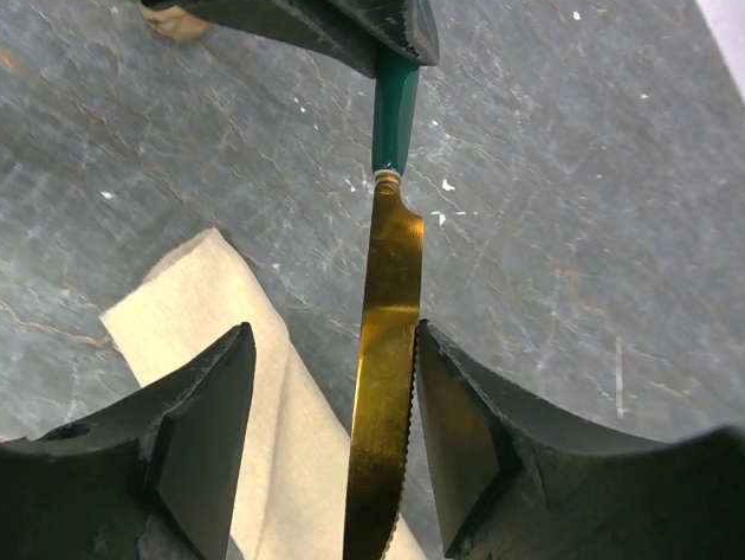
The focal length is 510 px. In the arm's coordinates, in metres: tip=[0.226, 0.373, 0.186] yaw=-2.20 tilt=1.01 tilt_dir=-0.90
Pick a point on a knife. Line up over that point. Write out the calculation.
Knife: pixel (389, 323)
Going straight down, the gripper lands at: (333, 335)
Offset right in the picture ~ 0.008 m
Offset up in the picture ~ 0.004 m
Picture right, in the arm's axes = (cos(yaw), sin(yaw)) = (cos(-2.20), sin(-2.20)) = (-0.589, -0.808)
Picture up, in the arm's axes = (-sin(yaw), cos(yaw)) = (0.808, -0.589)
Move = offset right * picture right + offset up * picture up = 0.008 * (-0.589, -0.808) + 0.004 * (0.808, -0.589) = (-0.001, -0.009) m
Target = tip + move = (0.226, 0.373) + (-0.001, -0.009) = (0.225, 0.364) m
Length of the move = sqrt((-0.001)**2 + (-0.009)**2) = 0.009 m
Lined up before moving (within 0.02 m)? 0.009 < 0.02, so yes
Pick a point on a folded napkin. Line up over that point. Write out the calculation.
Folded napkin: pixel (194, 300)
Going straight down, the gripper lands at: (333, 335)
Offset right in the picture ~ -0.021 m
Offset up in the picture ~ 0.013 m
Picture right, in the arm's axes = (cos(yaw), sin(yaw)) = (cos(-2.20), sin(-2.20)) = (-0.589, -0.808)
Picture up, in the arm's axes = (-sin(yaw), cos(yaw)) = (0.808, -0.589)
Move = offset right * picture right + offset up * picture up = -0.021 * (-0.589, -0.808) + 0.013 * (0.808, -0.589) = (0.023, 0.009) m
Target = tip + move = (0.226, 0.373) + (0.023, 0.009) = (0.249, 0.382) m
Length of the move = sqrt(0.023**2 + 0.009**2) = 0.025 m
Lined up before moving (within 0.02 m)? 0.025 >= 0.02, so no
